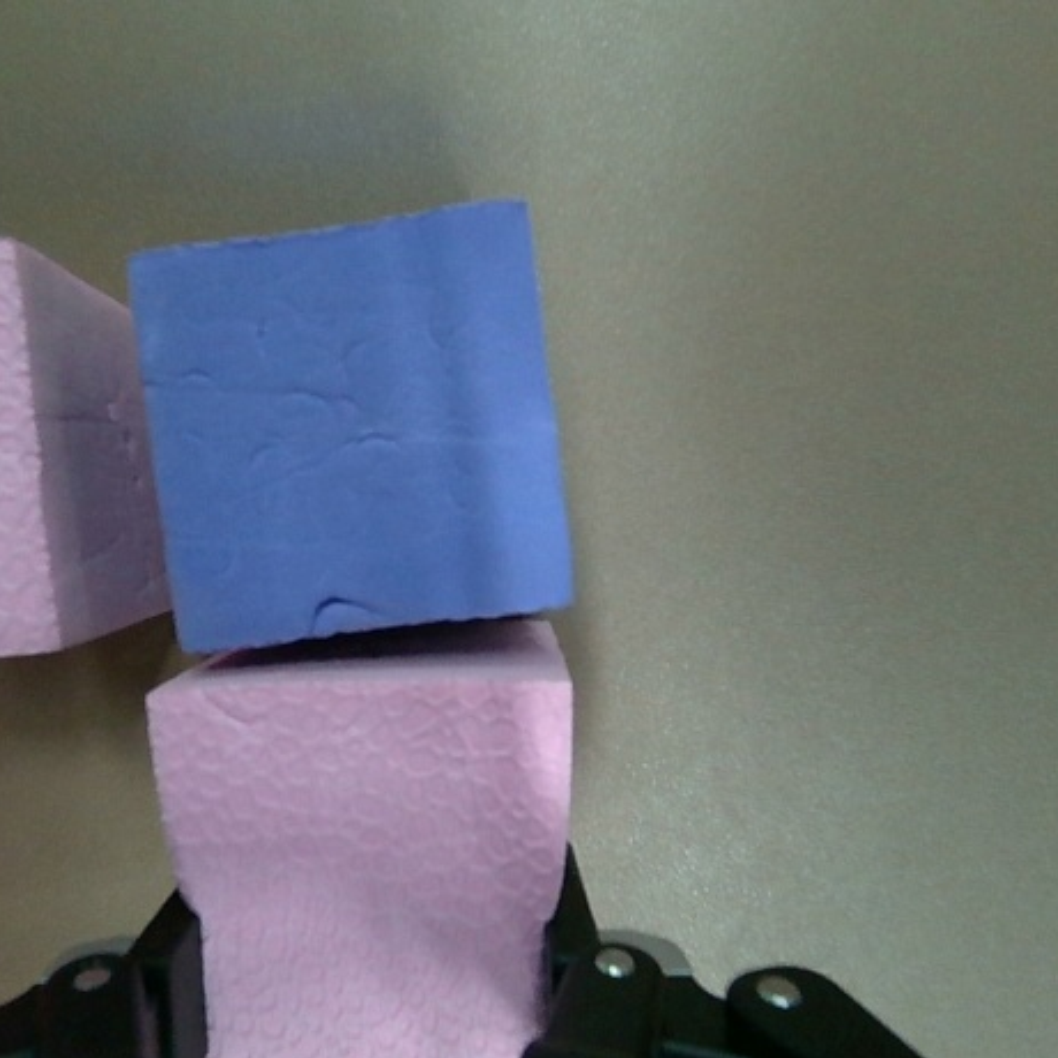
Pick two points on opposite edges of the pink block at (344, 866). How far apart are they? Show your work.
Real span ≈ 5.6 cm
Opposite edges: (180, 881), (565, 846)
Apparent span = √((565 - 180)² + (881 - 846)²) = 387 px
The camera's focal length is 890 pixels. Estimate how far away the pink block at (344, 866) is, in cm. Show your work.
Distance = focal length × real span / apparent span = 890 × 5.6 / 387 = 12.9 cm
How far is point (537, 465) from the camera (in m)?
0.127
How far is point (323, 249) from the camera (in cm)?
12.7
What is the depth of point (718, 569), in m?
0.185
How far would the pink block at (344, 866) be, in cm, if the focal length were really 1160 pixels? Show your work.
Distance = focal length × real span / apparent span = 1160 × 5.6 / 387 = 16.8 cm
